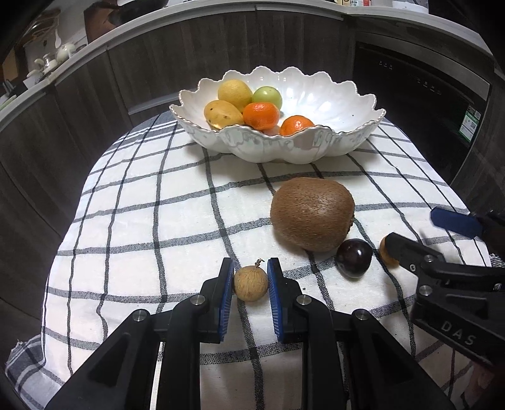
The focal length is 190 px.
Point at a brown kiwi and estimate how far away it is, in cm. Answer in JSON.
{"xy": [311, 211], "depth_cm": 11.9}
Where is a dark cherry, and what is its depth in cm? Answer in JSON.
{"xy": [353, 258], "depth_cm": 12.0}
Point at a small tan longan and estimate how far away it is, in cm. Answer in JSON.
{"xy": [249, 279], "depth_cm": 10.6}
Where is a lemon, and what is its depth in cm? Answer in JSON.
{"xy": [221, 114], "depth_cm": 23.1}
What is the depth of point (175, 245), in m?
0.159
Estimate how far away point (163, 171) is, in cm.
22.6
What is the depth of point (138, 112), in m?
0.657
